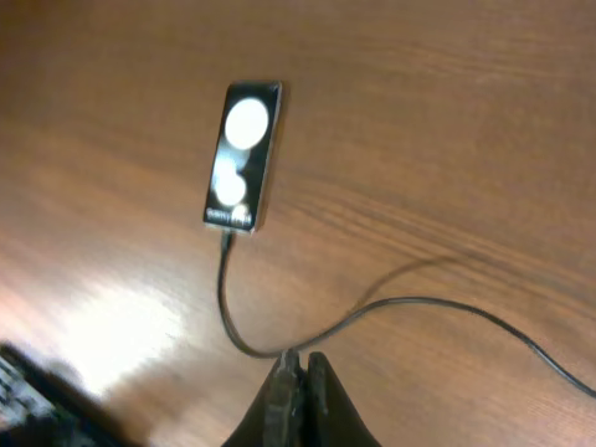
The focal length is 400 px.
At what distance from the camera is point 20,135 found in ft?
2.133

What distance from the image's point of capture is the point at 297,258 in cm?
40.7

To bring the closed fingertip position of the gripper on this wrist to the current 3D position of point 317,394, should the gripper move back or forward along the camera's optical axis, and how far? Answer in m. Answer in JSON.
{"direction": "back", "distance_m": 0.024}

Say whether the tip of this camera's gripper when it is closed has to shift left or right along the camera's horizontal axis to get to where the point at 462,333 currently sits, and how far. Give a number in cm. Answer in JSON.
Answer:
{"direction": "right", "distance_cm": 13.5}

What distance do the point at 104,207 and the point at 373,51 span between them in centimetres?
39.1

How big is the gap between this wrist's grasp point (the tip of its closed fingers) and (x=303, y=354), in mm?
311

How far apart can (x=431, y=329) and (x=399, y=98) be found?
0.215m

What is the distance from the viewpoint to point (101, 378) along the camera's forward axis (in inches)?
19.82

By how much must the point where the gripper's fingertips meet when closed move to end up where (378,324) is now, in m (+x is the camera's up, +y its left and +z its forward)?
(-0.057, -0.071, 0.269)

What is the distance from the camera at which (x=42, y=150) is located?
619 mm

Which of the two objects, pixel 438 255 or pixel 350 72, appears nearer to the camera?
pixel 438 255

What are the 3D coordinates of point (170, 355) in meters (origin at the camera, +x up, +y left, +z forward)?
(-0.151, 0.144, 0.461)

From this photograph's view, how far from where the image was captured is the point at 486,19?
1.172 ft

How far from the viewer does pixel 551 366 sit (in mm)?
302

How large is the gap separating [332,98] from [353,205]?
0.379ft

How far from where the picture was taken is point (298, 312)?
0.399m

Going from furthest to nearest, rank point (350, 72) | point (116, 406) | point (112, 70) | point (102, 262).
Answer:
point (112, 70)
point (102, 262)
point (116, 406)
point (350, 72)

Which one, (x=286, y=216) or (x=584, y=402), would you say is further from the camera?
(x=286, y=216)

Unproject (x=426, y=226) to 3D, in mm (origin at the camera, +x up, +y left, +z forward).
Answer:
(-3, -115, 357)

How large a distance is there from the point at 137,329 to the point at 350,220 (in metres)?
0.295

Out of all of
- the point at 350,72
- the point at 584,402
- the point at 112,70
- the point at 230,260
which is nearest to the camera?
the point at 584,402

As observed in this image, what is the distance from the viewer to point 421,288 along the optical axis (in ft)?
1.153

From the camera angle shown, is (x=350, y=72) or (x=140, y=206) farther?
(x=140, y=206)

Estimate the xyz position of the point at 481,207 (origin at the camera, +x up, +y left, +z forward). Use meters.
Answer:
(0.013, -0.156, 0.339)

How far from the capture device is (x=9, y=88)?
0.684 metres

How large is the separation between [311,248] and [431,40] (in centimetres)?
23.0

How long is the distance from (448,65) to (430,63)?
17 millimetres
